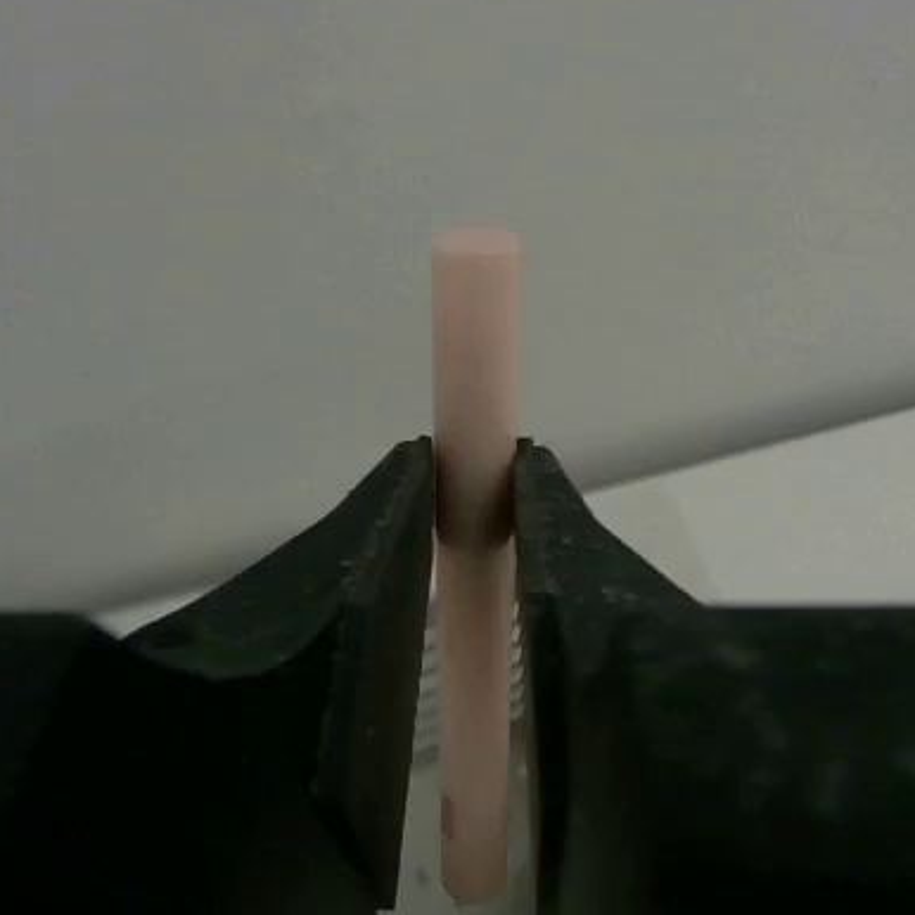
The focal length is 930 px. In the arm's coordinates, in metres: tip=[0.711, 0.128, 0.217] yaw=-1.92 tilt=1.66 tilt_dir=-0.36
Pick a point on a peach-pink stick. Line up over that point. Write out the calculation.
Peach-pink stick: at (484, 581)
Where the gripper would land: (474, 462)
Offset right in the picture ≈ 0.001 m
Offset up in the picture ≈ -0.017 m
Picture right, in the arm's axes = (cos(yaw), sin(yaw)) = (cos(-1.92), sin(-1.92)) = (-0.342, -0.940)
Picture up, in the arm's axes = (-sin(yaw), cos(yaw)) = (0.940, -0.342)
Move = offset right × picture right + offset up × picture up = 0.001 × (-0.342, -0.940) + (-0.017) × (0.940, -0.342) = (-0.016, 0.005) m
Target = tip + move = (0.711, 0.128) + (-0.016, 0.005) = (0.695, 0.133) m
Length of the move = √((-0.016)² + 0.005²) = 0.017 m
Lined up before the move (within 0.02 m)? 0.017 < 0.02, so yes
